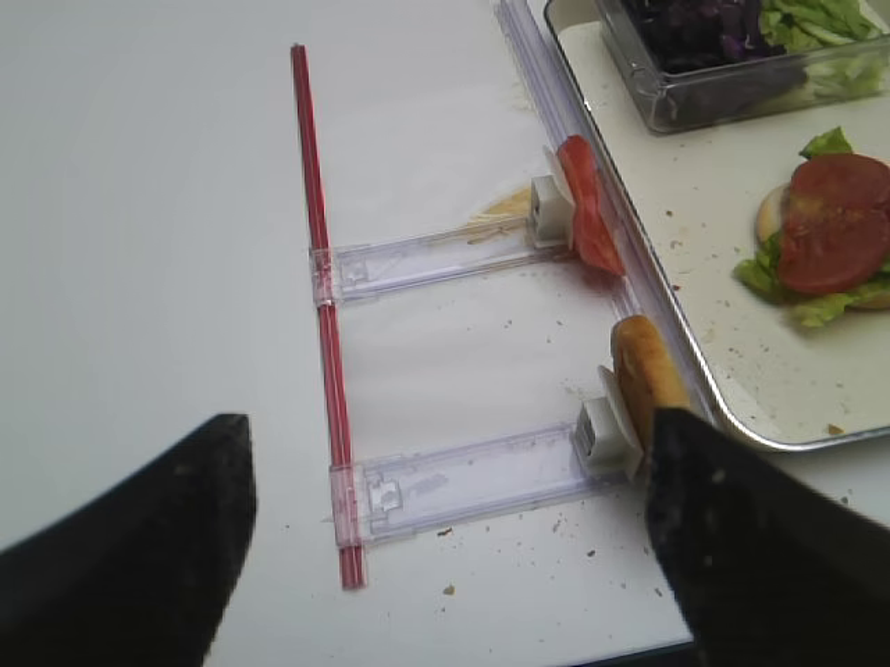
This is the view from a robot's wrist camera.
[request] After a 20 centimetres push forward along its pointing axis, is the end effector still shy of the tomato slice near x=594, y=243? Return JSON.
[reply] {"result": true}
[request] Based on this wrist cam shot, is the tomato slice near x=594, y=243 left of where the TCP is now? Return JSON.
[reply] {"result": false}
